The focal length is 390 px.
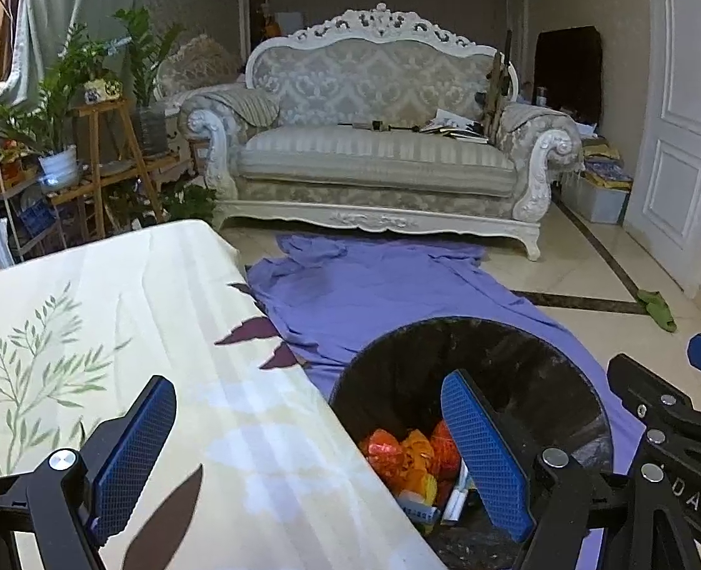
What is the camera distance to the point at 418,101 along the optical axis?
6.455ft

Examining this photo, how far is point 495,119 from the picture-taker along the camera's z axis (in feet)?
5.804

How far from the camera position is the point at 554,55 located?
9.525ft

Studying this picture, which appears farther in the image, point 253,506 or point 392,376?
point 392,376

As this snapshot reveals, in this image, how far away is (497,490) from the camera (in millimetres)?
76

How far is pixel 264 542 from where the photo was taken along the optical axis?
0.491ft

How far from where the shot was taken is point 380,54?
1.935 m

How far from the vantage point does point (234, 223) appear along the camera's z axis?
1.893 m

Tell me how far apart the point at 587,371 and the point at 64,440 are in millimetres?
1337

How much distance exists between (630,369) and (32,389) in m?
0.365

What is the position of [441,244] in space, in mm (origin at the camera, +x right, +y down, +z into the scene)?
(424, -184, 1742)

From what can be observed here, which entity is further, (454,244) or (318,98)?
(318,98)

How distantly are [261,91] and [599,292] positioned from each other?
2080 millimetres

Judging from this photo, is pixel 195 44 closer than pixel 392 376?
No

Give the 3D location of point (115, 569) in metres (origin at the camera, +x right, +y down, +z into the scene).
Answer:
(-0.107, 0.140, 0.120)

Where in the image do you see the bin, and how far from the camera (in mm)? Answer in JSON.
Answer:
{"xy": [522, 378], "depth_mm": 395}

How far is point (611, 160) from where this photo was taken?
220.4cm

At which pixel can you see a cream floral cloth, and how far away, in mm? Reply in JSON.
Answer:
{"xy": [53, 359], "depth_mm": 234}

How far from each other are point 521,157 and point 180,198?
153.1 cm
